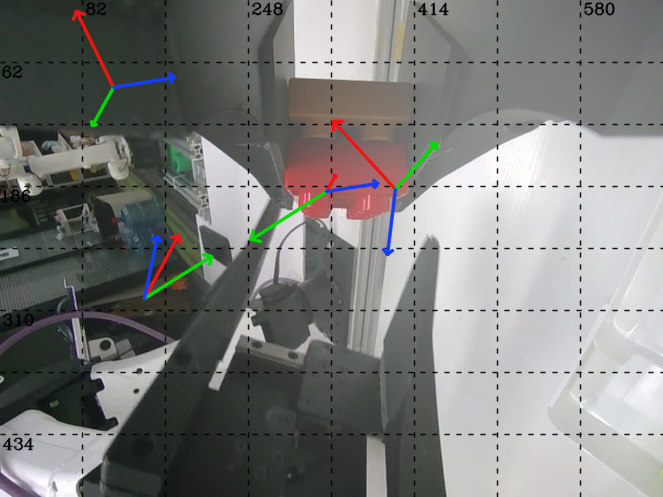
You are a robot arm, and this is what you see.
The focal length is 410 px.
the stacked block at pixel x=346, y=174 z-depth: 11 cm
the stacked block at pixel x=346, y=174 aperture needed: 3 cm
